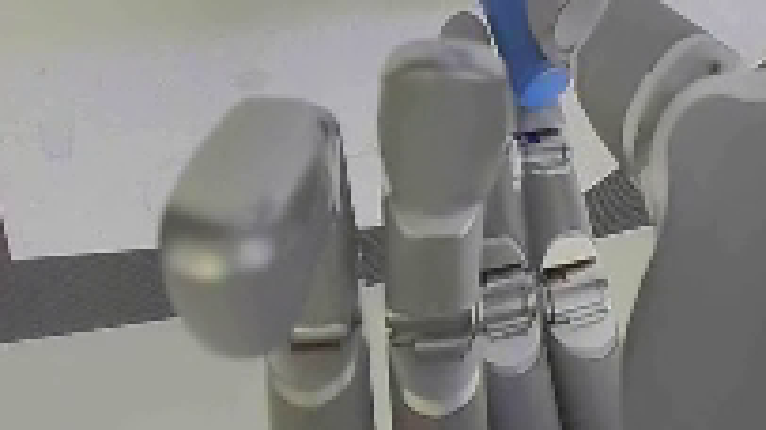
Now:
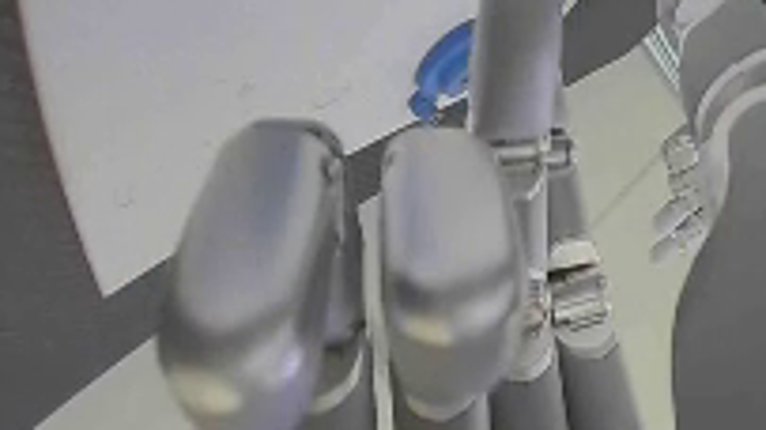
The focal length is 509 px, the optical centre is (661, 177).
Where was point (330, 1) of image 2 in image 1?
[404, 17]
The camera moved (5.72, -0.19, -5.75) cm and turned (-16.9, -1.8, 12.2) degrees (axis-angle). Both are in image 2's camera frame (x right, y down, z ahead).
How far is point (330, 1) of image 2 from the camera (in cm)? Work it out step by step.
In image 1: (404, 17)
Lens distortion: too large to triangulate
Depth: about 19.0 cm
